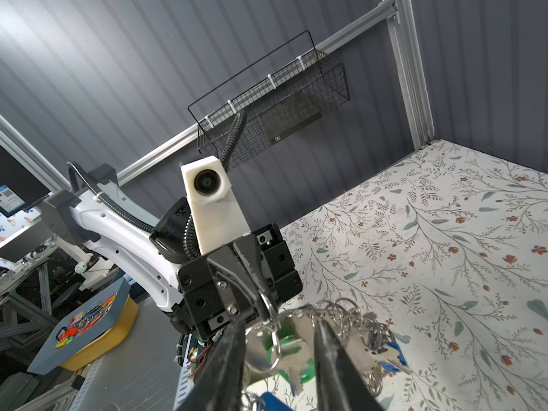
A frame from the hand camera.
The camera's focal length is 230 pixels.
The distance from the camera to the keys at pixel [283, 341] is 130 mm.
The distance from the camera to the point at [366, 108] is 700 mm.
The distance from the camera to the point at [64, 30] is 535 mm.
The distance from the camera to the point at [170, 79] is 601 mm.
